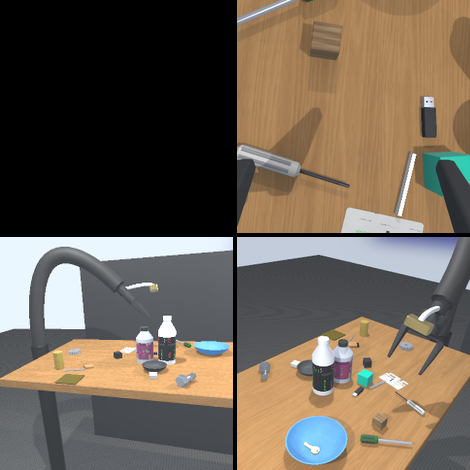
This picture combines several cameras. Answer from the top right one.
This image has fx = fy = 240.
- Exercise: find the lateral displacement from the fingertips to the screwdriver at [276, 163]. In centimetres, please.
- It comes to 6.6 cm to the left.
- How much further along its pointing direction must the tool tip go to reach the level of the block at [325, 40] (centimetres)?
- Close to 14.5 cm.
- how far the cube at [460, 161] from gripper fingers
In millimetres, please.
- Estimated at 163 mm.
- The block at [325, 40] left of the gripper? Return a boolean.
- true
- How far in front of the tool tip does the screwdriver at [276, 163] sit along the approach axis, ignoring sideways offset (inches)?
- 2.6 in.
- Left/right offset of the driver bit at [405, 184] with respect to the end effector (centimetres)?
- About 6.0 cm to the right, I think.
